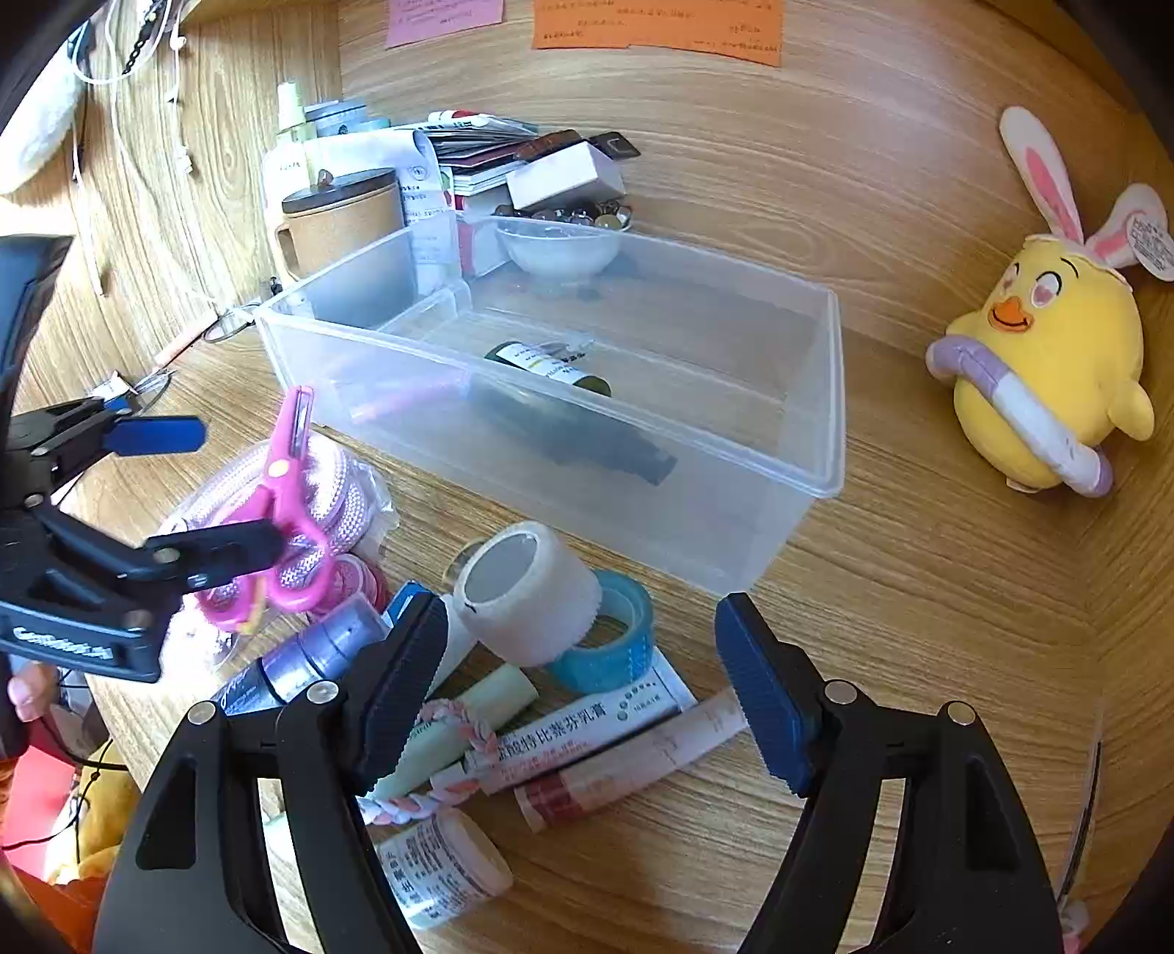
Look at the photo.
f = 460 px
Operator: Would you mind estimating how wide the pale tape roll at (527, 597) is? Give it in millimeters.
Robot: About 36 millimeters
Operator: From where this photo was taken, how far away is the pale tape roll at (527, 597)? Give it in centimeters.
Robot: About 11.5 centimeters
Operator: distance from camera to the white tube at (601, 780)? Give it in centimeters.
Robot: About 11.1 centimeters
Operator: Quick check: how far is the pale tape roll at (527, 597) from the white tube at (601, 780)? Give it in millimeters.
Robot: About 59 millimeters
